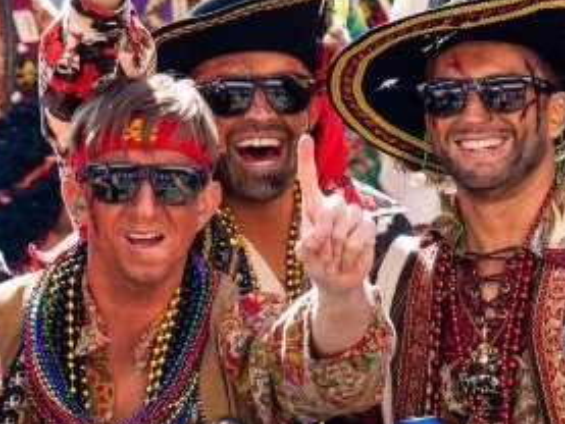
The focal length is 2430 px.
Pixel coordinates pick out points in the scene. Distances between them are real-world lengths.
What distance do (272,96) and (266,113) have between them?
5 centimetres

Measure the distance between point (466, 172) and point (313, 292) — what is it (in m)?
0.59

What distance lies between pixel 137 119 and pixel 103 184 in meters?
0.18

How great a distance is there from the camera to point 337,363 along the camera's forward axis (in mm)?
5203

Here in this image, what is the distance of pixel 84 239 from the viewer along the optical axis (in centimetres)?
588

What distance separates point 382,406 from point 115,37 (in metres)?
1.12

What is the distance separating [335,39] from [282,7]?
0.67 meters

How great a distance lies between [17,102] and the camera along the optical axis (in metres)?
9.38

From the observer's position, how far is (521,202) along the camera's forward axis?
18.7 feet

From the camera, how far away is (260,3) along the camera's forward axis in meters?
6.43

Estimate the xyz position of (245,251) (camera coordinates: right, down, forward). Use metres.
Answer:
(-0.09, 0.10, 6.21)

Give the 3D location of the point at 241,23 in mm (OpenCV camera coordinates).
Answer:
(-108, -500, 6433)

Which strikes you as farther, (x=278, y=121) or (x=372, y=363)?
(x=278, y=121)

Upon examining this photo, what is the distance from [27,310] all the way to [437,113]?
1.08m

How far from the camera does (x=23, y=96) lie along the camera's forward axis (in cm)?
943

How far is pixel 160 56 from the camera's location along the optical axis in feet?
21.3

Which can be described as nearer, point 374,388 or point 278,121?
point 374,388

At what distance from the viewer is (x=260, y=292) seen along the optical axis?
5745 mm

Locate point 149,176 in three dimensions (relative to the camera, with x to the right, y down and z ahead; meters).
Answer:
(-0.30, -0.08, 5.55)

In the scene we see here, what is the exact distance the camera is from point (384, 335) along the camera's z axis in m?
5.23

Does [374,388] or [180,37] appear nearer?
[374,388]
